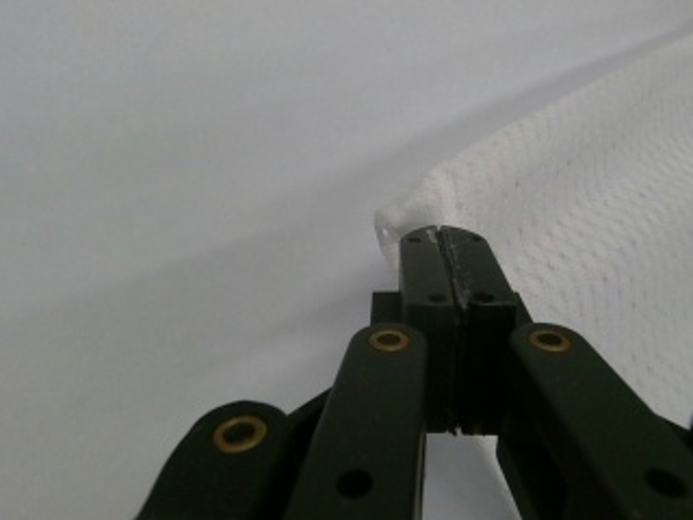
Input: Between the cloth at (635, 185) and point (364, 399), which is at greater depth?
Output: The cloth at (635, 185).
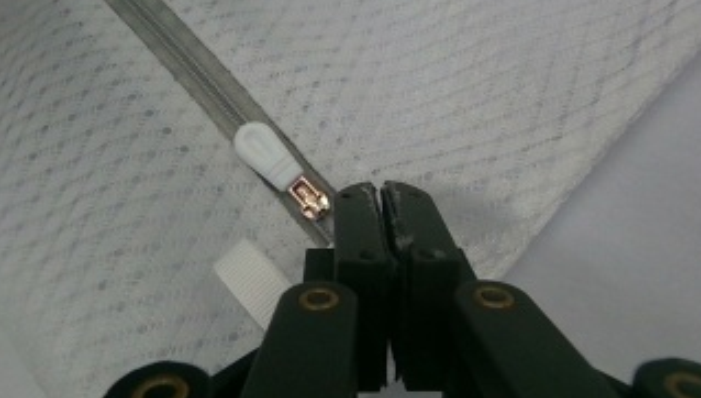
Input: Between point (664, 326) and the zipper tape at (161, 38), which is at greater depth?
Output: The zipper tape at (161, 38).
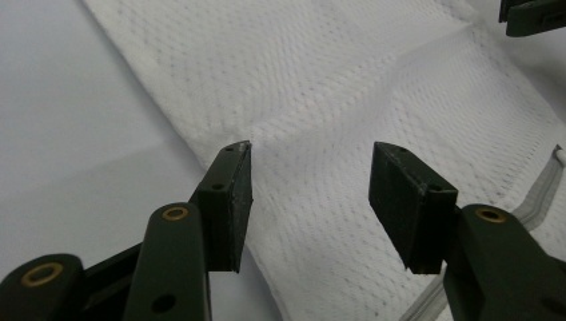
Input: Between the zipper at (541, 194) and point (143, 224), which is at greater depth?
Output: The zipper at (541, 194).
